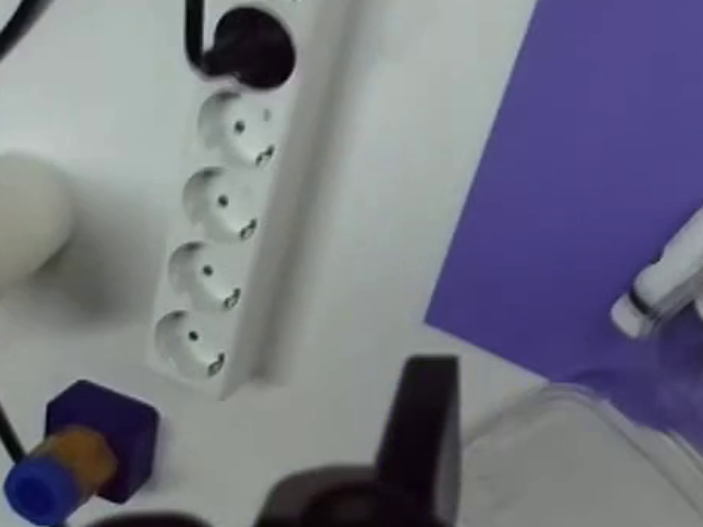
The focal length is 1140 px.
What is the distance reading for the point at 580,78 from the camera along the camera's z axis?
514mm

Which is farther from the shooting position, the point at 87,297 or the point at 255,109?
the point at 87,297

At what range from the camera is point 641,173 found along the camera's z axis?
519mm

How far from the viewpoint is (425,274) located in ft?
1.924

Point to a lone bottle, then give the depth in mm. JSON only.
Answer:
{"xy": [685, 257], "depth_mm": 499}

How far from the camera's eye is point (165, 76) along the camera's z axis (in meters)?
0.600

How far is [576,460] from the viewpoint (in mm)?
592

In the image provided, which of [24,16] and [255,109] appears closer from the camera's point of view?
[255,109]

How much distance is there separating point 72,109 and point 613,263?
0.293 m

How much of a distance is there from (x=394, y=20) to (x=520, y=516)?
0.275 m

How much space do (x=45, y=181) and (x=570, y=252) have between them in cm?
28.1

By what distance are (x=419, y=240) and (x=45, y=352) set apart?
0.251m

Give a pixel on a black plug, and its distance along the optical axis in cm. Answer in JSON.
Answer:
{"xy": [252, 48], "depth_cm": 51.4}

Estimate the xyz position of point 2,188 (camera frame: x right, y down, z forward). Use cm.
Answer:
(-17.1, -3.7, 61.3)

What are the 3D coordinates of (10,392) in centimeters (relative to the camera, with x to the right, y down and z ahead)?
(-19.9, 7.7, 72.8)

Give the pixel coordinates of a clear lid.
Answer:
[615, 518]

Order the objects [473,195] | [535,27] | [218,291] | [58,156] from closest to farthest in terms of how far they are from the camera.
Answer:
1. [535,27]
2. [473,195]
3. [218,291]
4. [58,156]

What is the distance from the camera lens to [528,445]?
1.970 ft

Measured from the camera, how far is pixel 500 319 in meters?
0.579

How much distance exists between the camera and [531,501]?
0.614 m

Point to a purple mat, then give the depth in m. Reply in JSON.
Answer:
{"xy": [646, 101], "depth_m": 0.505}
